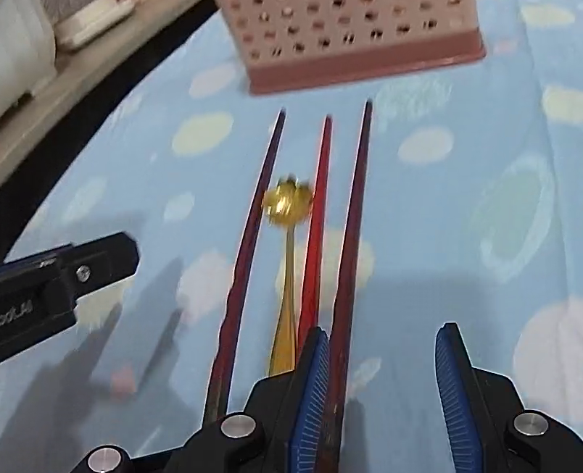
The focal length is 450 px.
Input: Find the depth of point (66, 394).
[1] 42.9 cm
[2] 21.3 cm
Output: 2
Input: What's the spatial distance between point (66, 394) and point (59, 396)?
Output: 0.6 cm
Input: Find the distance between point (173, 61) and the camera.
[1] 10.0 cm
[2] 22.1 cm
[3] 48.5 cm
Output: 3
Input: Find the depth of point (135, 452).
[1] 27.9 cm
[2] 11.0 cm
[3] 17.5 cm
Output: 3
